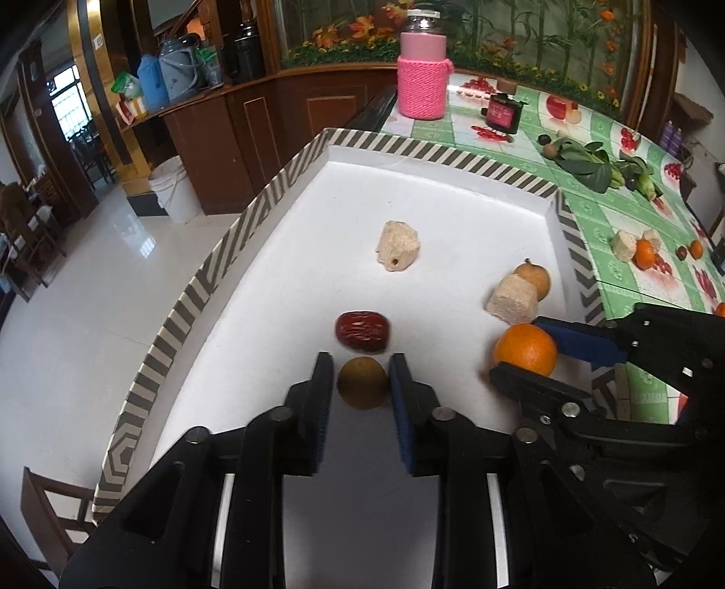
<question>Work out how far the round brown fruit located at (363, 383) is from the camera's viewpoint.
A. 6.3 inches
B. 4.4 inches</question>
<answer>B</answer>
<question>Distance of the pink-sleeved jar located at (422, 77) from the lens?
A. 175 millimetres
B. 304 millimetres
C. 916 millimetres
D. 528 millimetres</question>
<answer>B</answer>
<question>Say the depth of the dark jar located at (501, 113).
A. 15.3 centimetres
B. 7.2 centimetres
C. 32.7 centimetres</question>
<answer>C</answer>
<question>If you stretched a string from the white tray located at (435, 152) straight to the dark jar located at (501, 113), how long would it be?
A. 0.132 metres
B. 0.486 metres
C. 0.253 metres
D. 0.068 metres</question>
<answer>C</answer>
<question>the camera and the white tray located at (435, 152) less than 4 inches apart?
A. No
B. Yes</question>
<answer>A</answer>
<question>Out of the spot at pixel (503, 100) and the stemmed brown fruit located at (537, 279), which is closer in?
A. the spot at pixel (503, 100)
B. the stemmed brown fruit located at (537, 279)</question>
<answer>B</answer>
